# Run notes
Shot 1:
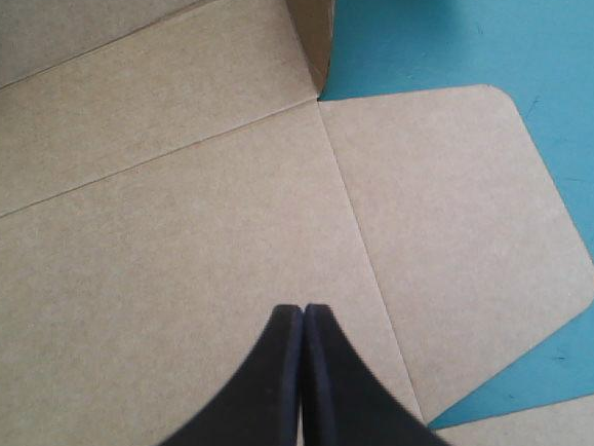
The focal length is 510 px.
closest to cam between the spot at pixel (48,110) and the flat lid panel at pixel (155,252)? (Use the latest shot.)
the flat lid panel at pixel (155,252)
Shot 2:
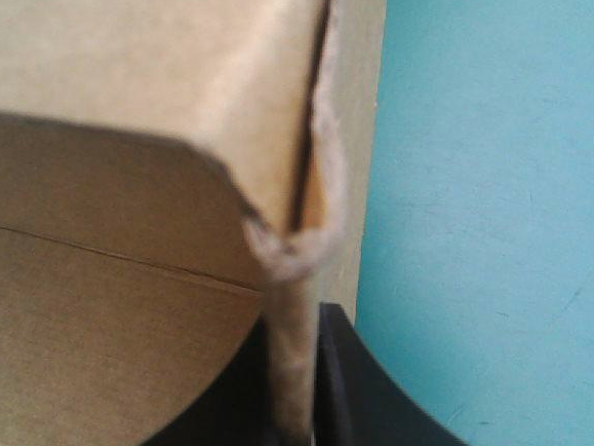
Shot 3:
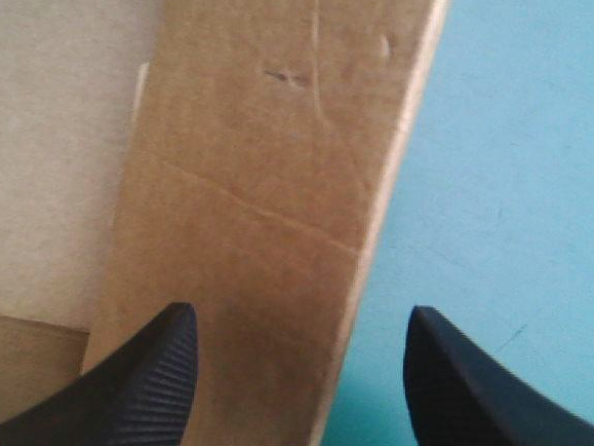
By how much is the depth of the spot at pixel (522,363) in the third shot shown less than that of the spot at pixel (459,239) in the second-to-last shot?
4.9 cm
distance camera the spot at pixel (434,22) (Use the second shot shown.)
about 30.3 cm
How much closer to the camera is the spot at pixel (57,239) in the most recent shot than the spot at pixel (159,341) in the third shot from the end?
6.8 cm
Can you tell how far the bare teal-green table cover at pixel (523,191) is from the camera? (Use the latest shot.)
about 21.5 cm
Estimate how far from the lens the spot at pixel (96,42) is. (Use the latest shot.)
about 19.5 cm
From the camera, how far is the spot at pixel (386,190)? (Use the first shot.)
about 27.1 cm
